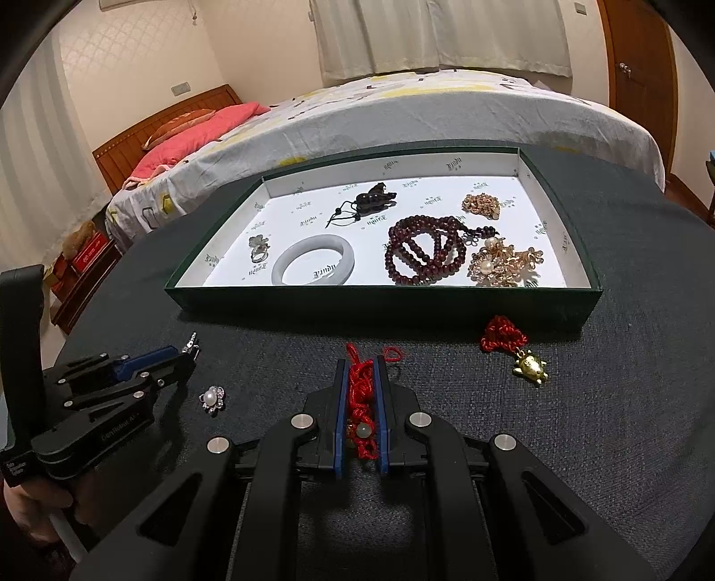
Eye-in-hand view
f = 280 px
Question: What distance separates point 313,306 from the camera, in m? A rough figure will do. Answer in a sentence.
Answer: The camera is separated from point 313,306 by 0.16 m.

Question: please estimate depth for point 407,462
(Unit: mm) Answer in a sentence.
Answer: From the viewpoint of this photo, point 407,462 is 61 mm away.

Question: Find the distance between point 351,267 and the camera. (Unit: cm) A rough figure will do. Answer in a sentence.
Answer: Looking through the camera, point 351,267 is about 20 cm away.

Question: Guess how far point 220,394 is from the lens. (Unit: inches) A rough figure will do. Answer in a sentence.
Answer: Point 220,394 is at a depth of 6 in.

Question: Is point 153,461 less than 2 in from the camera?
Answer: No

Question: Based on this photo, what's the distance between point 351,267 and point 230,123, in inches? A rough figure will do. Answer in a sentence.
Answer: The vector from point 351,267 to point 230,123 has a length of 59 in.

